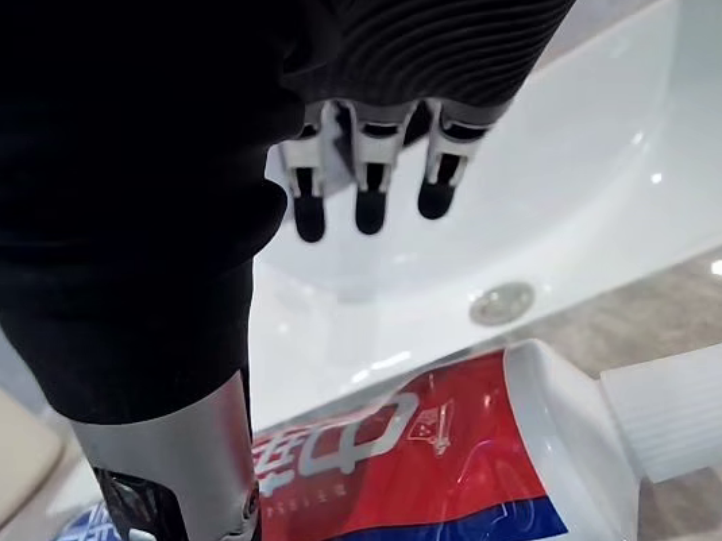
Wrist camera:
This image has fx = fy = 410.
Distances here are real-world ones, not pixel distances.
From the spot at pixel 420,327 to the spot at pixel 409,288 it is 0.046 m.
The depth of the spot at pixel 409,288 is 0.432 m.
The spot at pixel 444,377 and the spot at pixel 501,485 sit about 0.034 m from each other.
